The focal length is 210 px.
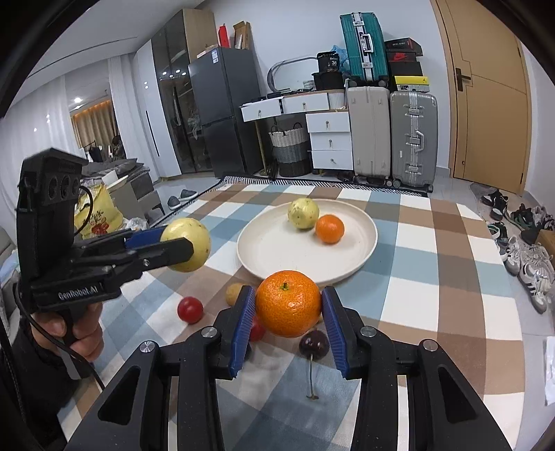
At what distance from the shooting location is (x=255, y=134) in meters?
2.03

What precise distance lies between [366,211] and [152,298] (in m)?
0.41

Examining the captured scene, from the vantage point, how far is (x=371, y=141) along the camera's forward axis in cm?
143.2

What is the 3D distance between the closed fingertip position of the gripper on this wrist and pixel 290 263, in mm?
172

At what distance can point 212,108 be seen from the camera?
1.83 m

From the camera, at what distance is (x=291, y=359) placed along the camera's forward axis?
187 millimetres

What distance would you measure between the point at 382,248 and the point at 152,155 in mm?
3966

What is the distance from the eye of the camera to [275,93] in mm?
1617

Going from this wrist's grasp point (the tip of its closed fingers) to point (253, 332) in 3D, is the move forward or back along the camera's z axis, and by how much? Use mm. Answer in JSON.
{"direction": "forward", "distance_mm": 69}

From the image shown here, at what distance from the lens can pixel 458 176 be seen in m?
1.57

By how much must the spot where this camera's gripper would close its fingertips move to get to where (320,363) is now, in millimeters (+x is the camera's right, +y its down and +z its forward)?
(30, 81, 49)

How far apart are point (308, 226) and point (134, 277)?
0.895ft

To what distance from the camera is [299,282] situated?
12.3cm

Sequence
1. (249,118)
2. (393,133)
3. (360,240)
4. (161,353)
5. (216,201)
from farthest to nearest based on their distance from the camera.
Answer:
(249,118) → (393,133) → (216,201) → (360,240) → (161,353)

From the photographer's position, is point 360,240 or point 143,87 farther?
point 143,87

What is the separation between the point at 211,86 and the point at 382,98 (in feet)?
5.34

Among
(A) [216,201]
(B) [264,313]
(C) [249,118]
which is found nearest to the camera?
(B) [264,313]

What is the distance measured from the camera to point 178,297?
28.1cm

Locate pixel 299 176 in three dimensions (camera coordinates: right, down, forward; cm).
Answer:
(11.8, -62.5, 201.5)

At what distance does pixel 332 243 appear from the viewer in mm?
323

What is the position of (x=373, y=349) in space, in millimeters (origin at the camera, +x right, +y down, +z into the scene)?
(31, 39, 65)

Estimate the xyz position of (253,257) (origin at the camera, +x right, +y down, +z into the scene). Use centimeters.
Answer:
(-5.2, 2.5, 31.8)

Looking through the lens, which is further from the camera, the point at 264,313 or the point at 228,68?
the point at 228,68

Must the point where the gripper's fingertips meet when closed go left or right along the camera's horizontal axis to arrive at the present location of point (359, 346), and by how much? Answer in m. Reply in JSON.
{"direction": "right", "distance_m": 0.027}

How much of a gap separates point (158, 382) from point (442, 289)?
0.29m

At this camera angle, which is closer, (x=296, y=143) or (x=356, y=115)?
(x=356, y=115)
